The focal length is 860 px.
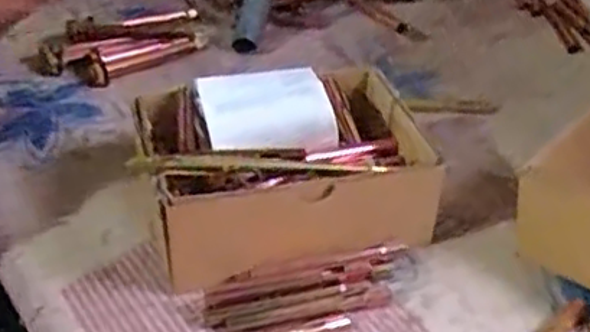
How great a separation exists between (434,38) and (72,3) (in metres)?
0.339

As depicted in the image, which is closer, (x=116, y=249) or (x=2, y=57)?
(x=116, y=249)

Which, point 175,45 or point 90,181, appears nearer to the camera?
point 90,181

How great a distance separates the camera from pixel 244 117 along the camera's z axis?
56.0cm

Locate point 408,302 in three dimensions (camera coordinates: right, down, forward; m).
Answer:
(0.072, 0.086, 0.536)

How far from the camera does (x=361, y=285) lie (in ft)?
1.784

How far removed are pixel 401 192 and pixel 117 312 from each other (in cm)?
19.3

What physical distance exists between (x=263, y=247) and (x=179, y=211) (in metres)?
0.064

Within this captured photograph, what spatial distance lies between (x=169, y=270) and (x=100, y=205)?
105 mm

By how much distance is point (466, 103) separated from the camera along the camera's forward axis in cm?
75.0

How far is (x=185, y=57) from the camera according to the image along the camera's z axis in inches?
29.49

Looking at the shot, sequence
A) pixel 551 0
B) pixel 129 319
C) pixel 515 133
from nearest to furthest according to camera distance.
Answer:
pixel 129 319 < pixel 515 133 < pixel 551 0

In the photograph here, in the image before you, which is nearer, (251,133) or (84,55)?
(251,133)

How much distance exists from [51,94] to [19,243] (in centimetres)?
15.4

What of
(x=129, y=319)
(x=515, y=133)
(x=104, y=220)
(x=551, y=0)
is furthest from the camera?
(x=551, y=0)

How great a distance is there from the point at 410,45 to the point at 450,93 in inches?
2.95

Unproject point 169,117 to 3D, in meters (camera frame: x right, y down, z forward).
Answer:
(-0.084, -0.032, 0.583)

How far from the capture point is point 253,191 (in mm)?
514

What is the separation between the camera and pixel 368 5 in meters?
0.836

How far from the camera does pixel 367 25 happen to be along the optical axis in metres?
0.818

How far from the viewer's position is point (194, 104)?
596mm

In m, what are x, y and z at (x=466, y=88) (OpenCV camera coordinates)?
(0.157, -0.071, 0.775)

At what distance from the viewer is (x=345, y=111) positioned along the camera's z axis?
0.623 meters
